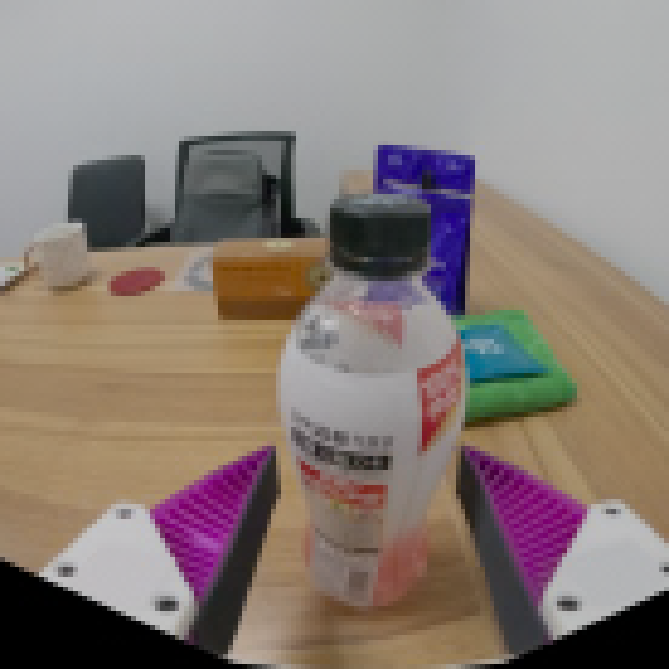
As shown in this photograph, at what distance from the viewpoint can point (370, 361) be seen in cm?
11.8

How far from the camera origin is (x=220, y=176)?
122.6cm

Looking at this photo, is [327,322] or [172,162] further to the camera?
[172,162]

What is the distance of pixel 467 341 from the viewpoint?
1.284 ft

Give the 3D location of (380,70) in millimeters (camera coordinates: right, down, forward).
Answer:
(175, -1091, 1510)

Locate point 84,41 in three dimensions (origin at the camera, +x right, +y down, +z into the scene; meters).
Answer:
(-1.197, -1.285, 1.313)

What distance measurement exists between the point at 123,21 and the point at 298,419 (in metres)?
2.041

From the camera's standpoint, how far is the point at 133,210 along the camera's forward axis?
1466 millimetres

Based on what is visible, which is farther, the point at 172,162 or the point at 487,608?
the point at 172,162

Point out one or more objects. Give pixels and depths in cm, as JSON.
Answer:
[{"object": "worktop", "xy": [70, 409], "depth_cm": 34.2}]

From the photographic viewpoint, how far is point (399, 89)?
1.554m

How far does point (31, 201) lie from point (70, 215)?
0.522 metres

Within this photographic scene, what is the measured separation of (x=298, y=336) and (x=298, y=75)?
5.721ft

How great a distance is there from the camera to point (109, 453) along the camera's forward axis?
0.303 meters

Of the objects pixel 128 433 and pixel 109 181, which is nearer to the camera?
pixel 128 433

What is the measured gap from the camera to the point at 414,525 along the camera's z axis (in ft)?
0.543

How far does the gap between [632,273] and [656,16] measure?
0.505m

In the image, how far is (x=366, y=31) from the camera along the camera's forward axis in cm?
142.3
